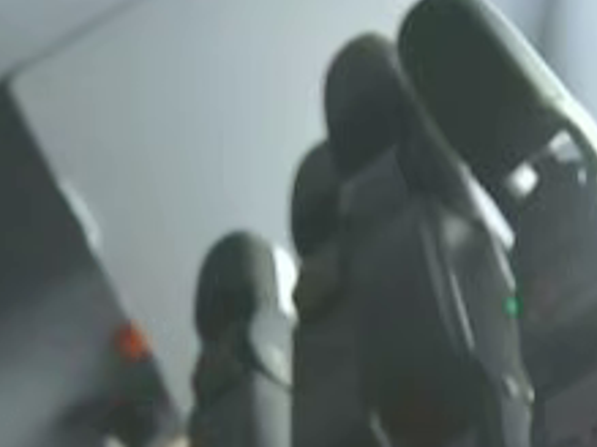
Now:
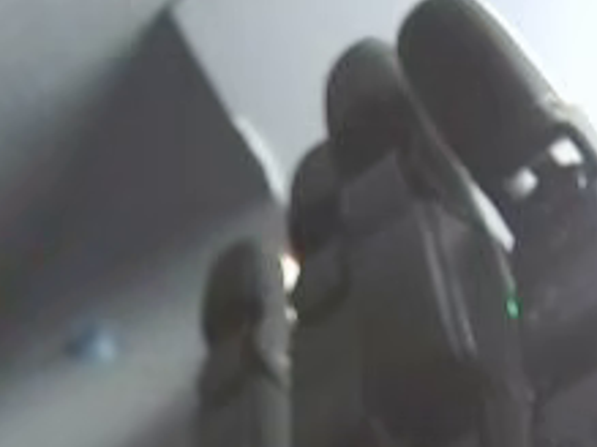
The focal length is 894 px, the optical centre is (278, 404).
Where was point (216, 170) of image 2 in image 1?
[57, 232]
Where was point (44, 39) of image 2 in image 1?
out of view
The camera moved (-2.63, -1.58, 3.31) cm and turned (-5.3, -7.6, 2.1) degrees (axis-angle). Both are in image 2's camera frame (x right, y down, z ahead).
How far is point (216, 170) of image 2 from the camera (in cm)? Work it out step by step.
Same point in image 1: (57, 232)
Lens distortion: small
With the camera's turn undone = (57, 232) rotated by (5.3, 7.6, -2.1) degrees = (169, 156)
Disparity in x = 169 - 216 = -47 px
Pixels from centre = 169 - 278 = -109 px
Depth = (focal length * move right - pixels from centre * move ahead) / disparity = (894 * (-2.63) - (-109) * 3.31) / (-47) = (-2351.22 - (-360.79)) / (-47) = -1990.43 / (-47) = 42.3 cm
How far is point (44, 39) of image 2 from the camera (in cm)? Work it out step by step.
Same point in image 1: out of view, so can't triangulate
Estimated depth ~ 28.9 cm
